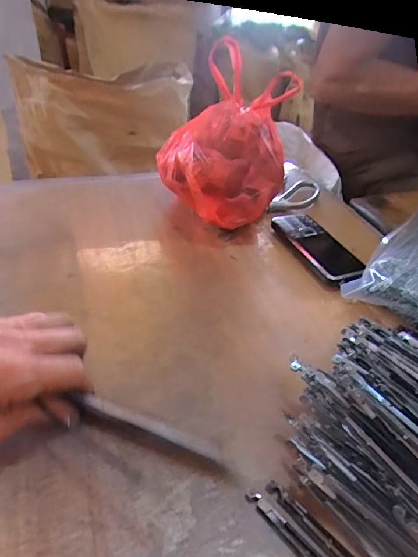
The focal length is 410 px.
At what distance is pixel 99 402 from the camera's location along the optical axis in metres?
0.275

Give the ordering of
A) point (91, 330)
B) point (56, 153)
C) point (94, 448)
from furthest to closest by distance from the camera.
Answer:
point (56, 153)
point (91, 330)
point (94, 448)

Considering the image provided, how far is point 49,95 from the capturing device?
2.717ft

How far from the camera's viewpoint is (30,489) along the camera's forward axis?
0.810 ft

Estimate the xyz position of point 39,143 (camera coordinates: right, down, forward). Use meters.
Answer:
(-0.376, -0.300, 0.898)

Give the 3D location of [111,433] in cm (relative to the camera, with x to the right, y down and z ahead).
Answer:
(-6.6, 10.5, 27.4)

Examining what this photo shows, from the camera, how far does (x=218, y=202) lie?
1.464 ft

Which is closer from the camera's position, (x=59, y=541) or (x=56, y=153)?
(x=59, y=541)

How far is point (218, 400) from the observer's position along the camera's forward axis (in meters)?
0.306

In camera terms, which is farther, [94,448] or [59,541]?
[94,448]

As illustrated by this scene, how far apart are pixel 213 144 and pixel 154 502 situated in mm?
336

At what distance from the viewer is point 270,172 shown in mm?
452

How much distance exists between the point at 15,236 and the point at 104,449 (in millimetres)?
285

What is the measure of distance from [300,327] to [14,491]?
0.845 feet

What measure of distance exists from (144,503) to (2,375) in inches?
4.47

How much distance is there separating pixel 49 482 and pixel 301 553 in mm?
156

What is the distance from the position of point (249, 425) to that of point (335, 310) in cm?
16.4

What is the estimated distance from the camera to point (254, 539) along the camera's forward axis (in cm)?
23.5

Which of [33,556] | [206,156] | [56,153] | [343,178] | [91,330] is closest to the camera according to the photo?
[33,556]

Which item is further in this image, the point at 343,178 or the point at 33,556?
the point at 343,178

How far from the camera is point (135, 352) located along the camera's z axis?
334 mm

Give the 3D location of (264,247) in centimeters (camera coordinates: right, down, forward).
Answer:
(6.4, -3.6, 47.3)

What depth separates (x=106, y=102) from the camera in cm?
79.3
